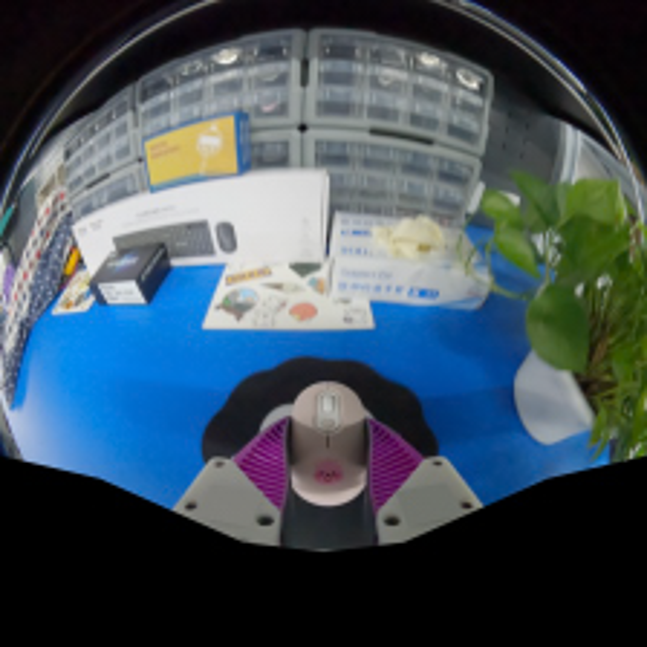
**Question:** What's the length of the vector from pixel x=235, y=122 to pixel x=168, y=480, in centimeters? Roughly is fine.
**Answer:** About 40 centimeters.

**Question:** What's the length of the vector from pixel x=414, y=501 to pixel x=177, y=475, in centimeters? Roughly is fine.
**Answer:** About 22 centimeters.

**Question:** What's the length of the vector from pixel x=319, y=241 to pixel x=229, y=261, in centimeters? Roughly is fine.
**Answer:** About 15 centimeters.

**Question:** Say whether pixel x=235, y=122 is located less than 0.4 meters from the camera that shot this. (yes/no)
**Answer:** Yes.

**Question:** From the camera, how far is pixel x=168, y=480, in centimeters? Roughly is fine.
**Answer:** About 17 centimeters.

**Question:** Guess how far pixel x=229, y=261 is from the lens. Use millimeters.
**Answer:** About 373 millimeters.

